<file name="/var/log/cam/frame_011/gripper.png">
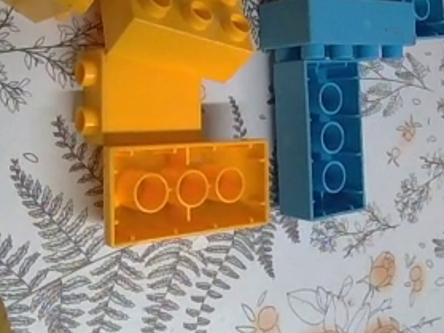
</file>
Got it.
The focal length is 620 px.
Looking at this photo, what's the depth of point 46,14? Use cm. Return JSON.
{"answer_cm": 18.8}

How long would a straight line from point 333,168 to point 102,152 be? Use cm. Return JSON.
{"answer_cm": 9.7}

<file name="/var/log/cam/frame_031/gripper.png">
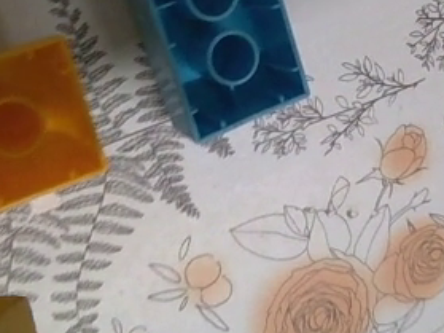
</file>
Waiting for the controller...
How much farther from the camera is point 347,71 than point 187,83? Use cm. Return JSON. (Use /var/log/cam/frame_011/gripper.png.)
{"answer_cm": 4.1}

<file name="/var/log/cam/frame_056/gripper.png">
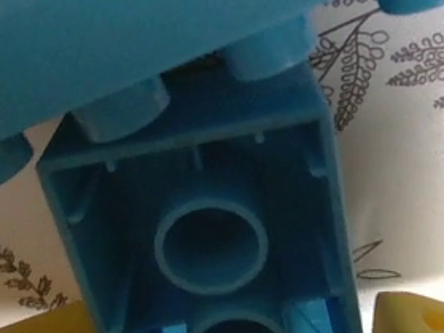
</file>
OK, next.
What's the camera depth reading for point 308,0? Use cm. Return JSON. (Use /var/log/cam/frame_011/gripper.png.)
{"answer_cm": 22.9}

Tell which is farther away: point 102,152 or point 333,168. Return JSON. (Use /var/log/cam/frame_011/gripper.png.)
{"answer": "point 333,168"}

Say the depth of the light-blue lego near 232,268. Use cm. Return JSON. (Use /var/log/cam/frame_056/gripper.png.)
{"answer_cm": 7.6}

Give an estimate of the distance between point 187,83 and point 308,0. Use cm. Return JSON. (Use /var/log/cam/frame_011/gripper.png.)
{"answer_cm": 5.7}

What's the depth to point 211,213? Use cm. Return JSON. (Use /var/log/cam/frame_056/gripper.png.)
{"answer_cm": 8.2}

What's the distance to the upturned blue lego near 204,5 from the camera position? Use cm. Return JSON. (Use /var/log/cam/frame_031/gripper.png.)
{"answer_cm": 14.4}

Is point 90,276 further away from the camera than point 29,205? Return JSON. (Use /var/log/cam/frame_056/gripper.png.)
{"answer": false}

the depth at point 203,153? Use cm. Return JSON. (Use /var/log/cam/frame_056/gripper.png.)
{"answer_cm": 7.6}

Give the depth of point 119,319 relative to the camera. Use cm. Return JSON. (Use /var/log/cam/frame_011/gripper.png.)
{"answer_cm": 22.8}

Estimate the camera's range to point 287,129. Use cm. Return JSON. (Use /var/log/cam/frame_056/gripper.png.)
{"answer_cm": 7.7}

